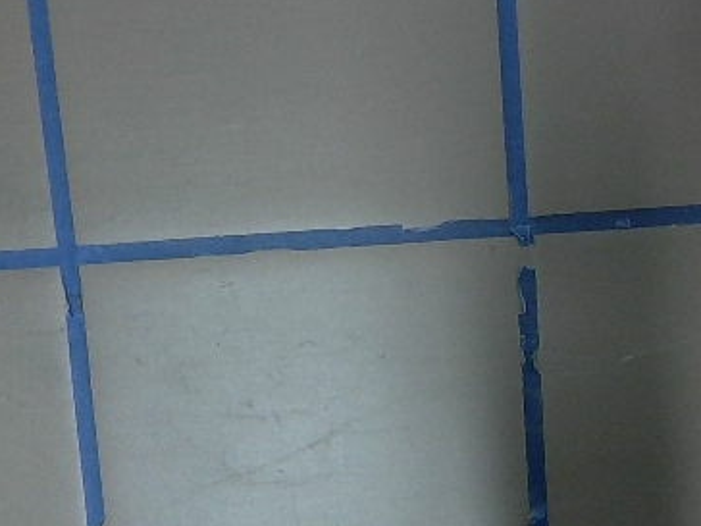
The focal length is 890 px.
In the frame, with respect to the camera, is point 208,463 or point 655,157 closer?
point 655,157

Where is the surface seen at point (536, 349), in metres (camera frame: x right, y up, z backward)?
(0.099, -0.046, -0.469)

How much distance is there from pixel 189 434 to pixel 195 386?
2.7cm

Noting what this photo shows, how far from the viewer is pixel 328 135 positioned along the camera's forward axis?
0.471 metres

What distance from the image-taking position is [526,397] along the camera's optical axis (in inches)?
18.57

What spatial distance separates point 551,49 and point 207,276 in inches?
8.50

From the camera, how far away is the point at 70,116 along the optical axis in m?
0.483

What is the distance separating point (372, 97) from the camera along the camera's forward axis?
468 mm

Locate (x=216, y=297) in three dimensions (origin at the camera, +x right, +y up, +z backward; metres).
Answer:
(-0.071, -0.019, -0.482)

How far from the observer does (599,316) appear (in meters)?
0.465

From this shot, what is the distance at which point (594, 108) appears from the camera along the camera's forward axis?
0.458 metres

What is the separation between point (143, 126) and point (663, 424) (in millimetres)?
318

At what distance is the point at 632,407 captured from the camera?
18.39 inches

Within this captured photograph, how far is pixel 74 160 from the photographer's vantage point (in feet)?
1.589

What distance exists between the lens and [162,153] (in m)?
0.480

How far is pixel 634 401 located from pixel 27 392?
1.070ft

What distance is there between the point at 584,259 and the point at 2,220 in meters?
0.307

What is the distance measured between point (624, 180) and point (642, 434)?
0.137 metres

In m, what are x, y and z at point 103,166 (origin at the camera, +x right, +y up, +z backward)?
(-0.128, 0.050, -0.483)
